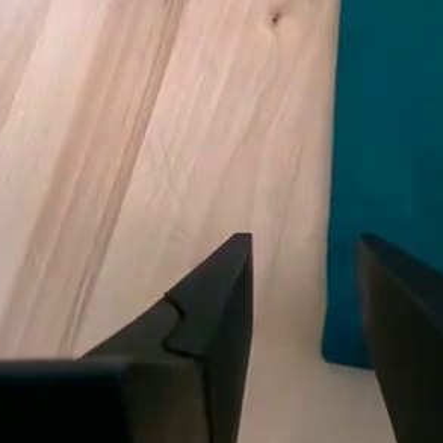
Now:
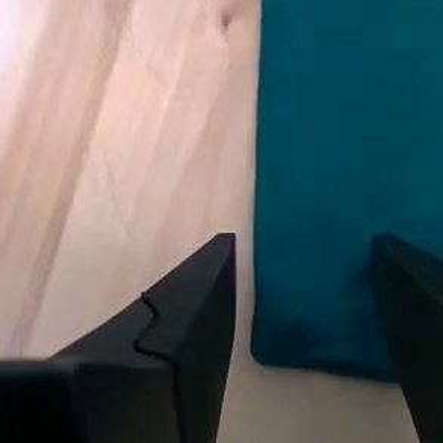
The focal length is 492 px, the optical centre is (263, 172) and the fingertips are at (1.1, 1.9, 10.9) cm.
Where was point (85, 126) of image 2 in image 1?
[144, 108]
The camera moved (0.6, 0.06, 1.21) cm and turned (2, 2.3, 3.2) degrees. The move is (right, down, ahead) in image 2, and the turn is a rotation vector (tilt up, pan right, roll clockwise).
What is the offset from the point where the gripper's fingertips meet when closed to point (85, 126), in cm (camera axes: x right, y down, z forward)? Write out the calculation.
Same point in image 1: (144, 108)
Lens distortion: small
Corrected for the turn = (144, 108) rotated by (-2, -2.3, -3.2) degrees = (120, 132)
Disparity in x = 120 - 85 = 35 px
Pixels from centre = 120 - 263 = -143 px
Depth = (focal length * move right - pixels from centre * move ahead) / disparity = (492 * 0.6 - (-143) * 1.21) / 35 = (295.2 - (-173.03)) / 35 = 468.23 / 35 = 13.4 cm
Right of the camera = (x - centre x) * depth / focal length = (85 - 263) * 13.4 / 492 = -4.8 cm
Down from the camera = (y - centre y) * depth / focal length = (126 - 172) * 13.4 / 492 = -1.3 cm
From the fingertips = (right, down, depth) - fingertips = (-4.8, -1.3, 13.4) - (1.1, 1.9, 10.9) = (-5.9, -3.2, 2.5) cm
Between the fingers? no
